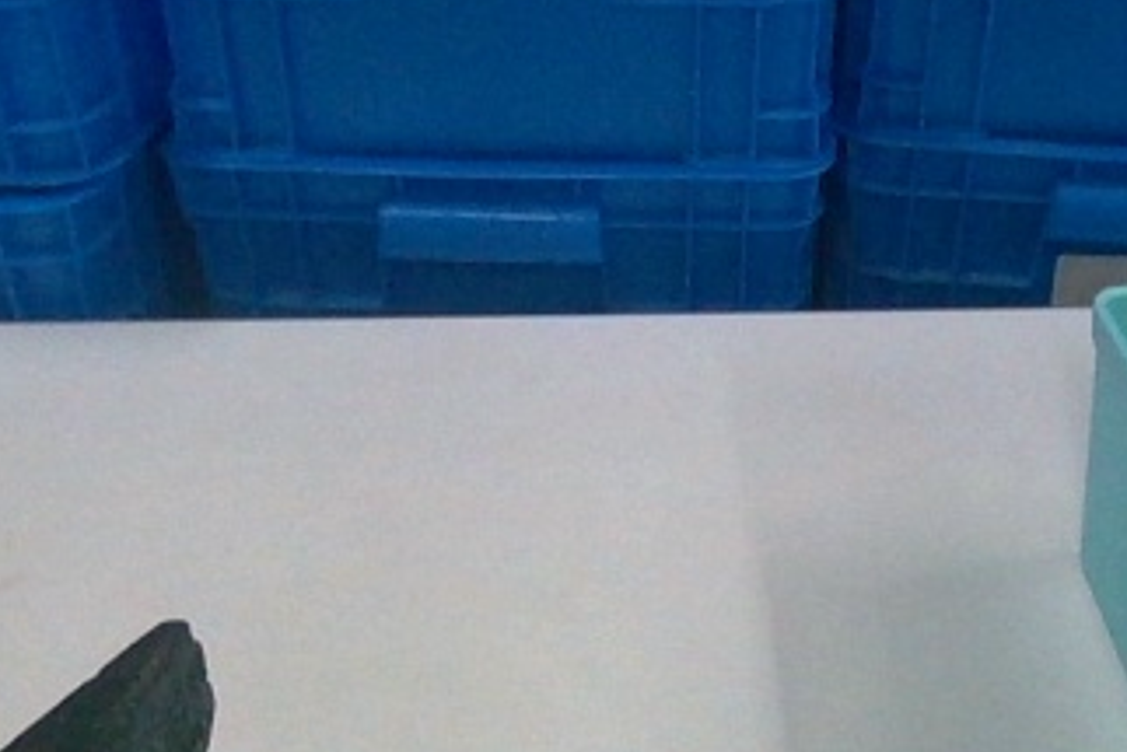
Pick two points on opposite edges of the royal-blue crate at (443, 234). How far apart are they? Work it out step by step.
Actual size ≈ 29.2 cm
Edge pixels: (194, 234), (813, 234)
Size in the image = 813 − 194 = 619 px
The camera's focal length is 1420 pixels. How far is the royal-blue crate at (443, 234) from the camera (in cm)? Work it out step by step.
Distance = focal length × actual size ÷ size in the image = 1420 × 29.2 ÷ 619 = 67.0 cm
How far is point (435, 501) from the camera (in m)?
0.516
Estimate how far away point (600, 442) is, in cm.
54.9
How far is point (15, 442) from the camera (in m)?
0.546
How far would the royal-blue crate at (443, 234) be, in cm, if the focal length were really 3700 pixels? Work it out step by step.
Distance = focal length × actual size ÷ size in the image = 3700 × 29.2 ÷ 619 = 174.5 cm
